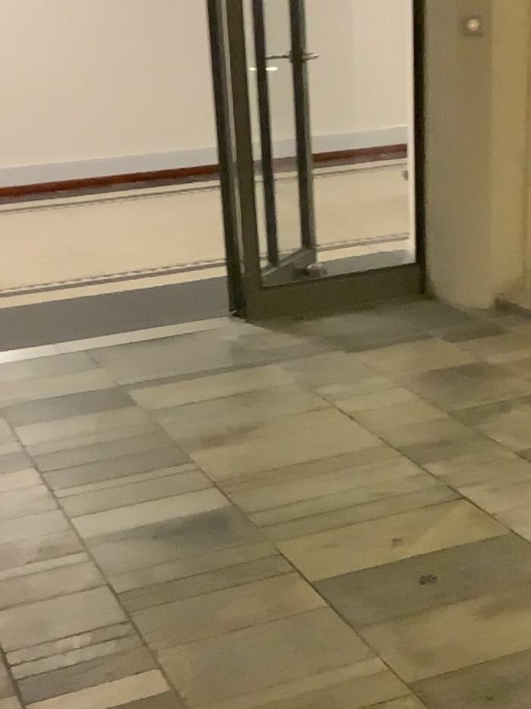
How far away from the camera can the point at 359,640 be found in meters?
2.72

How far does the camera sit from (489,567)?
119 inches

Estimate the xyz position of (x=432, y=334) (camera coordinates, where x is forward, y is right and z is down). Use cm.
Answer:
(492, 69, -8)

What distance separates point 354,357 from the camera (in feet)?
15.4

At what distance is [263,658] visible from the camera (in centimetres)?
267

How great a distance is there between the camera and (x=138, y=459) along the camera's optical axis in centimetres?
381

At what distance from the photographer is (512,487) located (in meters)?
3.45

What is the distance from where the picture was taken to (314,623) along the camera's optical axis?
2.80 meters

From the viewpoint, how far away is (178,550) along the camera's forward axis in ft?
10.5

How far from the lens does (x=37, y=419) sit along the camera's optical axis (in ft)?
13.8
